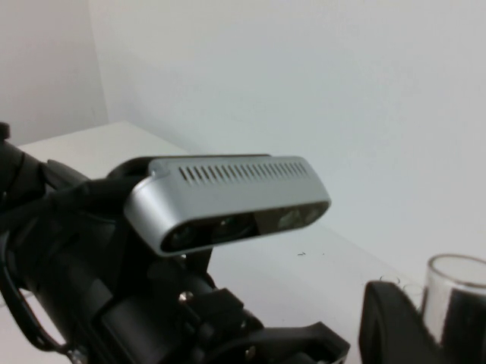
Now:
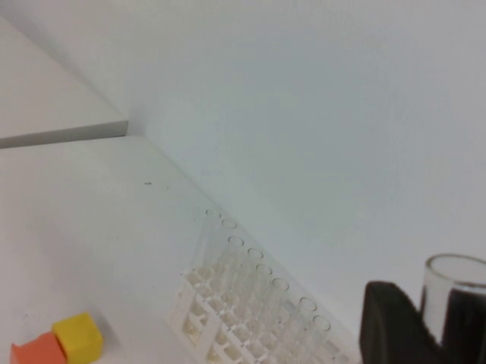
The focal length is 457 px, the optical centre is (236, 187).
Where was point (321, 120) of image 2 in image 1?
[485, 140]
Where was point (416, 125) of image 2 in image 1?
out of view
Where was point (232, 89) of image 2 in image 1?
[363, 133]
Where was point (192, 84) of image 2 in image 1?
[317, 141]
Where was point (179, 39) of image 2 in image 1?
[294, 100]
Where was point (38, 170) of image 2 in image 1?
hidden
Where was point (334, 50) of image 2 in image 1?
[478, 56]
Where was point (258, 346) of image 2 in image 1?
out of view
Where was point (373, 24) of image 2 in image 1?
out of view
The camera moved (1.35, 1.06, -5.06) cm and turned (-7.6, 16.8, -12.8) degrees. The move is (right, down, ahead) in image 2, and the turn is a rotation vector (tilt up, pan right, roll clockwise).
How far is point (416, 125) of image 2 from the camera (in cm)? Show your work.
Same point in image 1: out of view, so can't triangulate
Estimated depth ≈ 47.6 cm
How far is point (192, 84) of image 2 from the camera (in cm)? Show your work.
Same point in image 1: (317, 141)
Lens distortion: small
Without the rotation = (317, 141) rotated by (7.6, -16.8, 12.8) degrees = (198, 84)
Disparity in x = 198 - 192 = 6 px, too small to triangulate
Estimated depth ≈ 68.5 cm
